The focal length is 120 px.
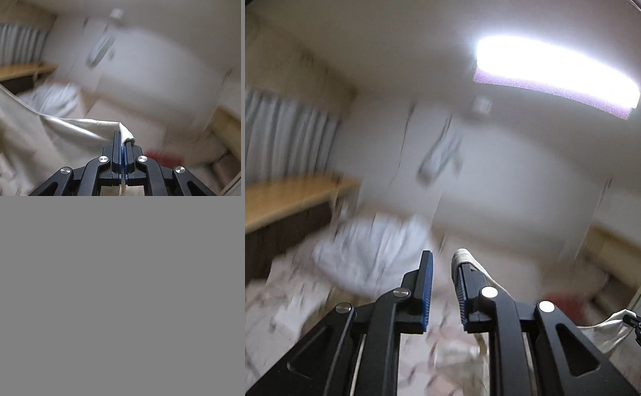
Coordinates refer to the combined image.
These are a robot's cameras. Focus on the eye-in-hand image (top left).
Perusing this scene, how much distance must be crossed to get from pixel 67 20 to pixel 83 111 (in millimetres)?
1122

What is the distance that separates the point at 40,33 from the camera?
3.464 feet

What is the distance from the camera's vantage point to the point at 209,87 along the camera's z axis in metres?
1.08

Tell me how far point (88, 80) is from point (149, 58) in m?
0.69

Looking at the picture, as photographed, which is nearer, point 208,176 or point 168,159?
point 168,159

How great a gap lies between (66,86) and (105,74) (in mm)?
479

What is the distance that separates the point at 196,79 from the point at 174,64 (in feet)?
0.96

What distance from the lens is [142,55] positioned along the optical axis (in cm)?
114.4

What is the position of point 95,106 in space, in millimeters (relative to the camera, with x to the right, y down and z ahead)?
(-213, 69, 1046)

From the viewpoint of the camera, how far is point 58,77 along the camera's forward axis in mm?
1349

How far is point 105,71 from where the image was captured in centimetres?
124.2

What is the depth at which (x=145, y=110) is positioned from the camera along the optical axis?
1.26 meters

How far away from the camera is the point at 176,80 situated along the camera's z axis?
3.734 feet

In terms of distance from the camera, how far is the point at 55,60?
1302 mm

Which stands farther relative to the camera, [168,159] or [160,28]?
[160,28]

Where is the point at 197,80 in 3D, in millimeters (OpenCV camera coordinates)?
(809, -192, 1091)

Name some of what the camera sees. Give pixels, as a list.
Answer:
- cream garment [45, 125]
